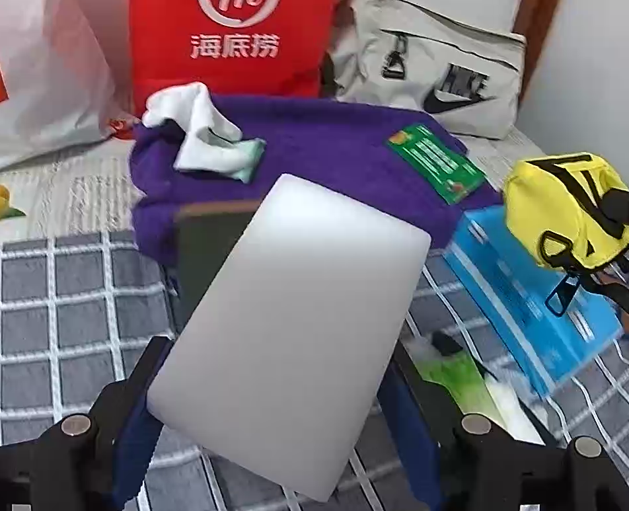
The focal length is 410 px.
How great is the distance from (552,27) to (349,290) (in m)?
0.849

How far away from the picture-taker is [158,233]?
0.247m

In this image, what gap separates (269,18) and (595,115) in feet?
2.069

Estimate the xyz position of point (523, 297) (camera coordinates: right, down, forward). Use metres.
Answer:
(0.158, 0.032, 0.277)

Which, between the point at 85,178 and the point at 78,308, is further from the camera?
the point at 85,178

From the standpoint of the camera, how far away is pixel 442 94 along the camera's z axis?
0.497 metres

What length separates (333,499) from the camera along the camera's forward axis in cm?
19.8

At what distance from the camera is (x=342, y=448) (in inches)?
3.45

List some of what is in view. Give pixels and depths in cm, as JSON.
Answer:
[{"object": "grey Nike pouch", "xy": [435, 68], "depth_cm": 47.9}, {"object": "checked bed", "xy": [18, 313], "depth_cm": 22.0}, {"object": "white foam block", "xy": [293, 342], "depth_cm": 9.7}, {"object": "purple towel", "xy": [322, 160], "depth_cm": 41.9}, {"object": "white cloth", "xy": [197, 127], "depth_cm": 32.6}]

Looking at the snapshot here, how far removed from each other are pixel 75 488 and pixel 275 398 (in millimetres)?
49

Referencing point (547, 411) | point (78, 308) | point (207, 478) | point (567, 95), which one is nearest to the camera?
point (207, 478)

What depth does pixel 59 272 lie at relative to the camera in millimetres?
245

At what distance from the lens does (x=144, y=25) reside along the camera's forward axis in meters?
0.341

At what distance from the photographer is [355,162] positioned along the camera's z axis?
43.0cm

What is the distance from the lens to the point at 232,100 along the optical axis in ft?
1.371

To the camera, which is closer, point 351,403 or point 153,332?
point 351,403

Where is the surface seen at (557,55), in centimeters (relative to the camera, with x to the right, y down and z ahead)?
(50.3, -39.3, 64.1)

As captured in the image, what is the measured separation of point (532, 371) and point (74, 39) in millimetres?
482
